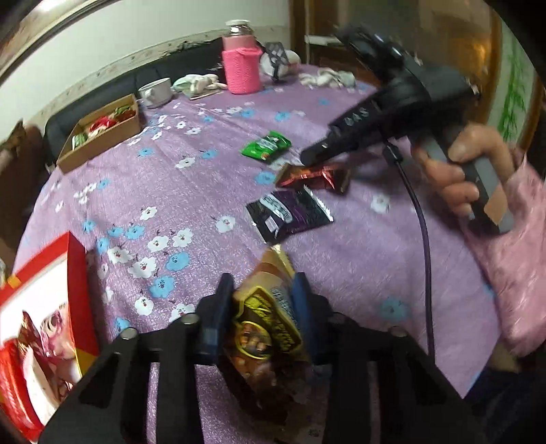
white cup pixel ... (156, 92)
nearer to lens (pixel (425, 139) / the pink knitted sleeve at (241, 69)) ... pixel (425, 139)
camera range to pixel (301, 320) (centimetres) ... 8.7
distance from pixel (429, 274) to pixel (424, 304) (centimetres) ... 3.0
